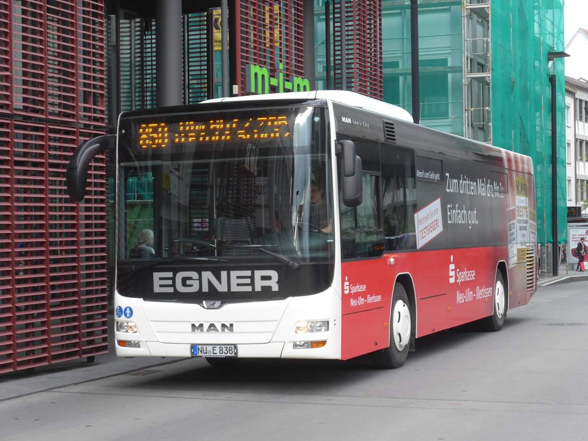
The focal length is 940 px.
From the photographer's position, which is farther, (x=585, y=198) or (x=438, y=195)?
(x=585, y=198)

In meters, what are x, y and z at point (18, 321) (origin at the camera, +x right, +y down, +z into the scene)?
(-3.12, 1.14, 10.68)

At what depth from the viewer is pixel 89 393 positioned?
9.73m

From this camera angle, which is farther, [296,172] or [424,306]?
[424,306]

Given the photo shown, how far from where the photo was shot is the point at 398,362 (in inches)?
438

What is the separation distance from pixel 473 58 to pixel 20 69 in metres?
28.1

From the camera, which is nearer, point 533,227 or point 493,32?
point 533,227

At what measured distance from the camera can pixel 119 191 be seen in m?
9.70

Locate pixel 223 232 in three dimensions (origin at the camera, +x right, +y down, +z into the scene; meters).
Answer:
(-0.69, 0.12, 9.32)

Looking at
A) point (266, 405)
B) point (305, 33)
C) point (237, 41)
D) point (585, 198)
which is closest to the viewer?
point (266, 405)

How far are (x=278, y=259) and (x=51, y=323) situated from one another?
391cm

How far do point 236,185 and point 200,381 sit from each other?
247 cm

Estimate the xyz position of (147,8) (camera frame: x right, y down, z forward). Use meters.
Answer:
(-3.16, -4.57, 20.32)

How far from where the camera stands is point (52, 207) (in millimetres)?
11315

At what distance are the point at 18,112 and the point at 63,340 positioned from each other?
2816 mm

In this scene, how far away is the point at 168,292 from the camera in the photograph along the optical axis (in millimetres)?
9537

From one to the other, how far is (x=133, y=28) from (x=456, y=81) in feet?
52.3

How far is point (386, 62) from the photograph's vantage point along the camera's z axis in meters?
34.1

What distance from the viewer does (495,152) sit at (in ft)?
53.0

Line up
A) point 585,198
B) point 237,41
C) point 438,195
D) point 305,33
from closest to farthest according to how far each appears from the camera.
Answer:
1. point 438,195
2. point 237,41
3. point 305,33
4. point 585,198

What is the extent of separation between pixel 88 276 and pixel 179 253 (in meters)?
2.90

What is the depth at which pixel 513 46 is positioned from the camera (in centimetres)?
3671

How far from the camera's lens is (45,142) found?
1113 cm
